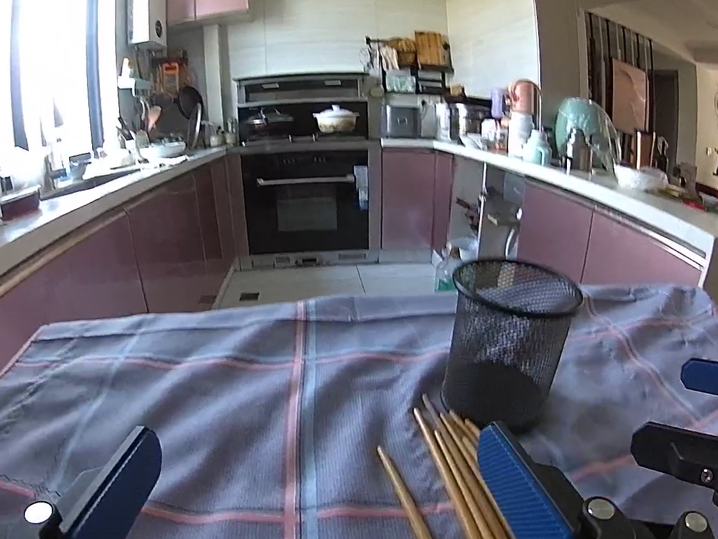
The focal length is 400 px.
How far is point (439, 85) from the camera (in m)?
2.446
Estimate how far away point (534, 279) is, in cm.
25.7
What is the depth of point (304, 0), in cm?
216.1
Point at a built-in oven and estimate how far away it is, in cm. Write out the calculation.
Position in the image: (306, 201)
Edges: (245, 208), (368, 204)
Size in pixels = sqrt((368 - 245)**2 + (208 - 204)**2) = 123 px
True size ~ 75.8 cm
Depth = focal length * true size / size in pixels = 400 * 75.8 / 123 = 246.5 cm
